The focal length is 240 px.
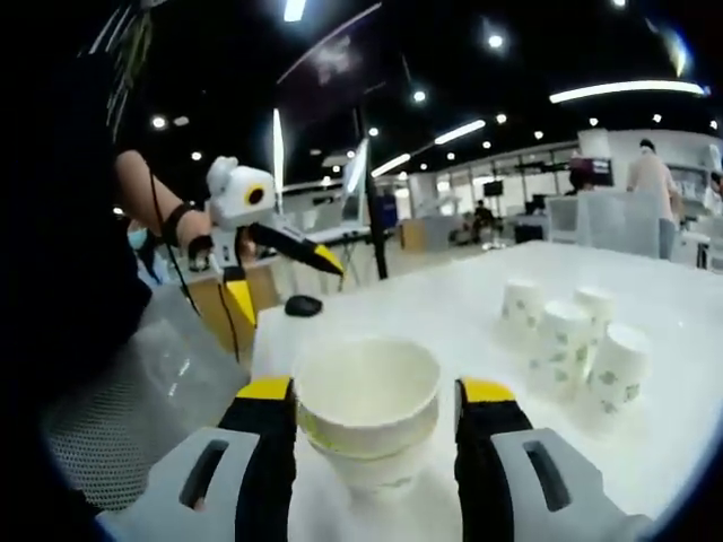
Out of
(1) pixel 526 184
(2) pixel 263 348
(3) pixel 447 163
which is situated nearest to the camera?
(2) pixel 263 348

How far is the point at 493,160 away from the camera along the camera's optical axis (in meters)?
4.592

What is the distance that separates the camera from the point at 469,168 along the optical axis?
4.902 meters

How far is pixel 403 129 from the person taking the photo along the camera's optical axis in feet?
13.395

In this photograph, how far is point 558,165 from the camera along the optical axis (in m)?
3.640

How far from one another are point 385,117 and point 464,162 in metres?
2.317

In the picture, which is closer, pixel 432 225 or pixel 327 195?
pixel 432 225

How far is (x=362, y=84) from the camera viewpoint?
0.499 meters

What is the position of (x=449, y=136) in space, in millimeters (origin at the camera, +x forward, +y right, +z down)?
(4061, 1501, -2796)

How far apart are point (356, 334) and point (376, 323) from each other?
49mm

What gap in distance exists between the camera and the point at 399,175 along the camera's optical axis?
216.75 inches

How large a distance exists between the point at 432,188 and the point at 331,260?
18.471 feet

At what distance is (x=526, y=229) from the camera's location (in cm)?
370.0

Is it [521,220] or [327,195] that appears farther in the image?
[327,195]

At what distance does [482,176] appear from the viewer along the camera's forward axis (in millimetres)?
4822

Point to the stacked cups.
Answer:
[368, 409]

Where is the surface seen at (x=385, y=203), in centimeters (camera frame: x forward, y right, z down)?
(565.4, 28.4, -174.1)

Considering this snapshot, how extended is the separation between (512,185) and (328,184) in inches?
172.66
